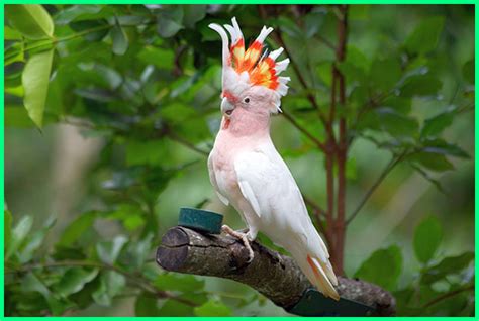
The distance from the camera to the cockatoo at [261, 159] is 151.5 cm.
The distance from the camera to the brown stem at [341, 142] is 196.4 cm.
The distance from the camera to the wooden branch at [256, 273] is 155.3 cm.
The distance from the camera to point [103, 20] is 180.8 cm.
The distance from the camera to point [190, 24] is 180.3 cm.
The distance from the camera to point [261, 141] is 153.8 cm.
